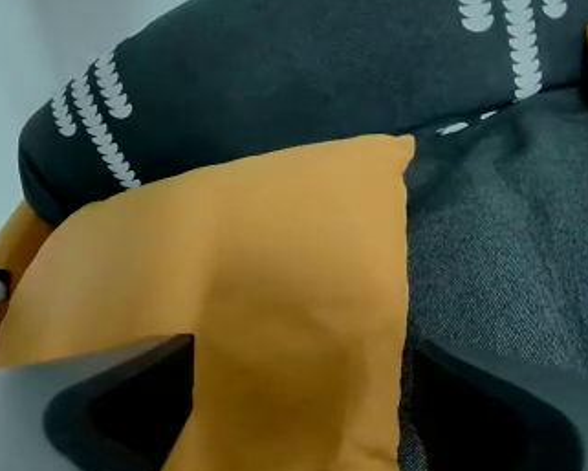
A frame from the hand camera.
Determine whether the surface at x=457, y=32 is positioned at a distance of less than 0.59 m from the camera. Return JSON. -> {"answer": true}
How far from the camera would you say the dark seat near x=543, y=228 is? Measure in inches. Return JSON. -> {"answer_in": 7.6}
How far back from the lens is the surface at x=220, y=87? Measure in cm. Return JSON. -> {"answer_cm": 34.0}
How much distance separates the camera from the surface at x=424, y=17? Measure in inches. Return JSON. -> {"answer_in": 10.3}
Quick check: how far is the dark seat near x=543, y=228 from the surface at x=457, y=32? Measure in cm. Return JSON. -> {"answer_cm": 26.4}
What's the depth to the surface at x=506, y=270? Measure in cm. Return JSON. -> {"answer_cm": 18.6}
